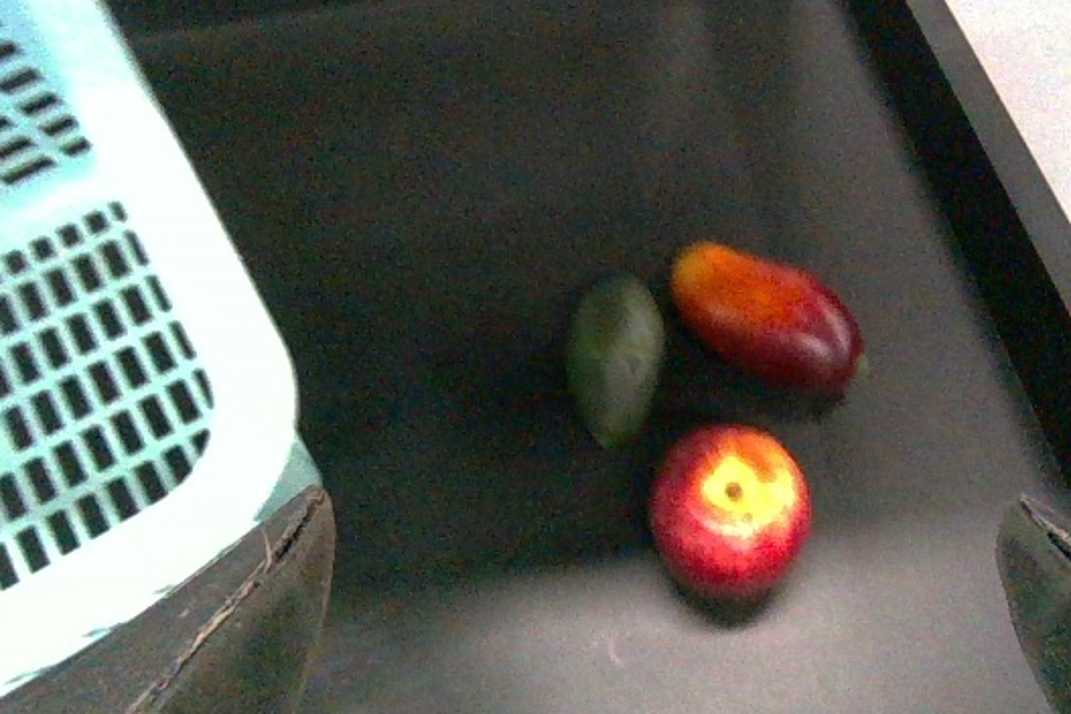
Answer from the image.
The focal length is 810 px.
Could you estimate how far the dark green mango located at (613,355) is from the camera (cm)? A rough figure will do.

About 44 cm.

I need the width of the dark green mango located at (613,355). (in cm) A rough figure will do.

About 6 cm.

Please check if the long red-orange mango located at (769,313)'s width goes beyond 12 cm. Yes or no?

No.

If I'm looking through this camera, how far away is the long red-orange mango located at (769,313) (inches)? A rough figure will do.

About 18 in.

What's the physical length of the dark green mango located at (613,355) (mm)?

About 100 mm.

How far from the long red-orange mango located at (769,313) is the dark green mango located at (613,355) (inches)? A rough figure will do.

About 4 in.

